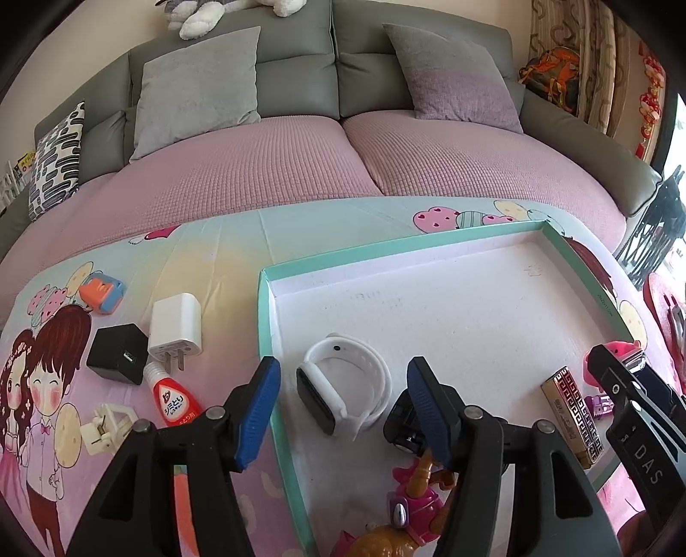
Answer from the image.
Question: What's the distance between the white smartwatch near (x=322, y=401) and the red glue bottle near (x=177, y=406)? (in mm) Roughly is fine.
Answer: 97

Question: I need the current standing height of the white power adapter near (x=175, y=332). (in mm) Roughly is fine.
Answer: 22

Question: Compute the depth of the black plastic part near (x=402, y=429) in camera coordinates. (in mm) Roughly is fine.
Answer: 114

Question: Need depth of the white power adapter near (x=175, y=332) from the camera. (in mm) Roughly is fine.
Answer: 157

